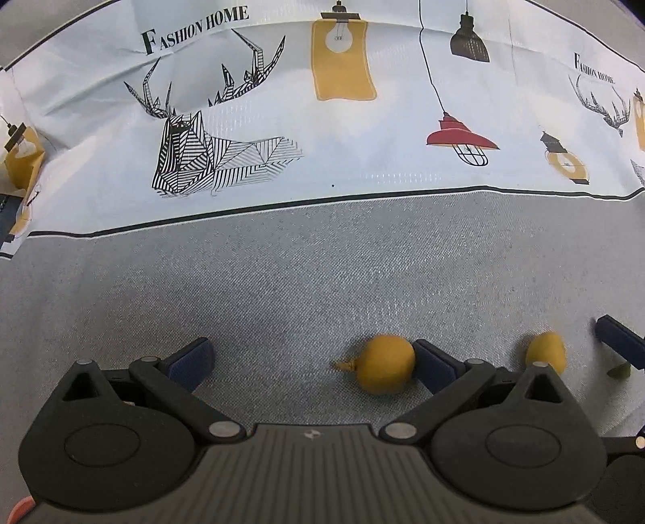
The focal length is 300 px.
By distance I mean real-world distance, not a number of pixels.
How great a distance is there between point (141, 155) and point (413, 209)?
0.235 metres

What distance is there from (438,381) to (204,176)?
21.0 cm

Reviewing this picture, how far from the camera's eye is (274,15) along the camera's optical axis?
0.207 m

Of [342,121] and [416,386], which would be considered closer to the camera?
[416,386]

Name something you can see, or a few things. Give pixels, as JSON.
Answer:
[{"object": "pink plate", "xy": [19, 510]}, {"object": "small green leaf scrap", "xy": [618, 371]}, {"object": "white printed cloth band", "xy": [322, 121]}]

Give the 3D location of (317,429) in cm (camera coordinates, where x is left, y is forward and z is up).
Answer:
(0.0, 6.1, -3.6)

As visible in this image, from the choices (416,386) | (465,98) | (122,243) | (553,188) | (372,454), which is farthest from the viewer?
(465,98)

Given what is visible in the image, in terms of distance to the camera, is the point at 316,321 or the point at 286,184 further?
the point at 286,184

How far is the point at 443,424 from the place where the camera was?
60 mm

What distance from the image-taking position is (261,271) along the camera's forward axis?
0.569 ft

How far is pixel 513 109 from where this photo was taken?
25.7cm

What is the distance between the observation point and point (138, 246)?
184 mm

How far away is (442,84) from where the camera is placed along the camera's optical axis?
26.1cm

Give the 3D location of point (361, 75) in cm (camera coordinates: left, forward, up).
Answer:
(-4.7, 25.8, 19.9)

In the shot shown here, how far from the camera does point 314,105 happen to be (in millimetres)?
251

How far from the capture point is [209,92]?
0.243 m

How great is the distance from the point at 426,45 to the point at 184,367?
14.68 inches

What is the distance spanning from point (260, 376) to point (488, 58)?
0.415 metres
